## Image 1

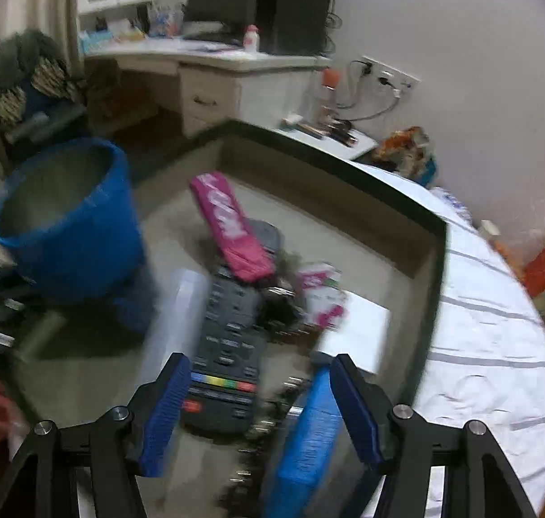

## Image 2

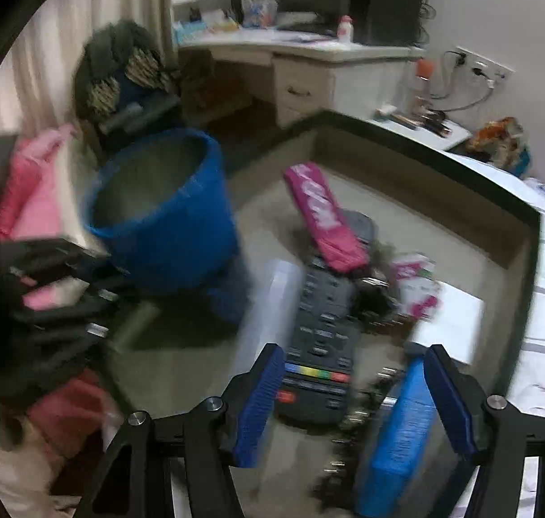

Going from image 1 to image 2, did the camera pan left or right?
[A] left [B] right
[A] left
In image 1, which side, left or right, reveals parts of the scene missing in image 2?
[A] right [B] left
[A] right
